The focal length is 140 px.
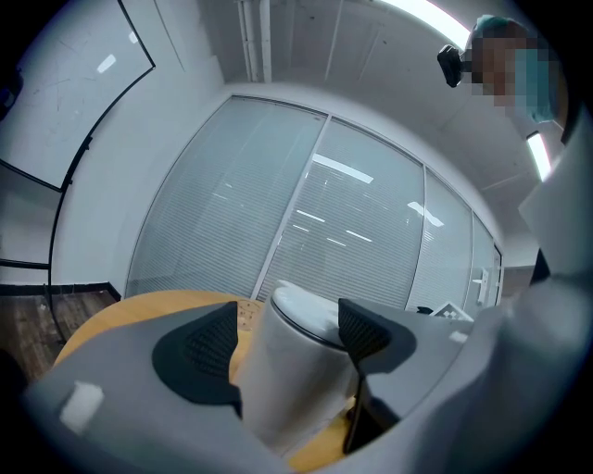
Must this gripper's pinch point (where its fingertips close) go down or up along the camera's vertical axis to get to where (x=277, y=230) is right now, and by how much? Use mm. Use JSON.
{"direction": "up", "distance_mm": 84}

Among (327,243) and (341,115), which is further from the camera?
(341,115)

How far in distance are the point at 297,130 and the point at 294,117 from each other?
0.643 feet

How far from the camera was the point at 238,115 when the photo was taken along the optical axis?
3.413 ft

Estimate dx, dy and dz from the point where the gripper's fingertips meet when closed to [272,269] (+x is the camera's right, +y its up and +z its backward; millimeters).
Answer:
(-150, -160, -743)

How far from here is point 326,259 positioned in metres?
0.89

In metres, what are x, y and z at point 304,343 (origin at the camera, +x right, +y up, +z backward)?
(0.007, -0.082, -0.092)

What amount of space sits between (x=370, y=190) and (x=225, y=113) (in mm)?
1543

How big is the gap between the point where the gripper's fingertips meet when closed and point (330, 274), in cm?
81.7

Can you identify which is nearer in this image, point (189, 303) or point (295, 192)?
point (189, 303)

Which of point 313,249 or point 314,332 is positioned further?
point 313,249

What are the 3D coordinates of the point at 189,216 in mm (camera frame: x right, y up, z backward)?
(-759, 141, -857)

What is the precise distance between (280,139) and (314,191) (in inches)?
21.66

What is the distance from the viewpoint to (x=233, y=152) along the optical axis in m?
0.96

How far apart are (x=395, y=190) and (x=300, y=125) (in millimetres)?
1006

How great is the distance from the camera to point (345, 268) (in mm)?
885

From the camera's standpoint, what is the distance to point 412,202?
101.7 centimetres

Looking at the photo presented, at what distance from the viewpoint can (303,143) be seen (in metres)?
1.02

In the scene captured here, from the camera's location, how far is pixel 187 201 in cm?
87.2

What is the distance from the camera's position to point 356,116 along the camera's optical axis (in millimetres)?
1126

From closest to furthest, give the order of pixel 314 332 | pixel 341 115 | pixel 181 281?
pixel 314 332 → pixel 181 281 → pixel 341 115

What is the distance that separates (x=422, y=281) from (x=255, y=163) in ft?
5.41

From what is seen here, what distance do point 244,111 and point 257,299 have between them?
165.5 cm

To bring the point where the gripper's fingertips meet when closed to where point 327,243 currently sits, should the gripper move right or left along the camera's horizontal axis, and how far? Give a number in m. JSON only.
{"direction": "right", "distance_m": 0.202}

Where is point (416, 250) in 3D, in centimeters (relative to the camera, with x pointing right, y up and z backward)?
(100.3, -12.2, -94.6)

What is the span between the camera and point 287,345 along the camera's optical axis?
97mm

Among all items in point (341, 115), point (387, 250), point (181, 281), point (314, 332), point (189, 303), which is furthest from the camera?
point (341, 115)
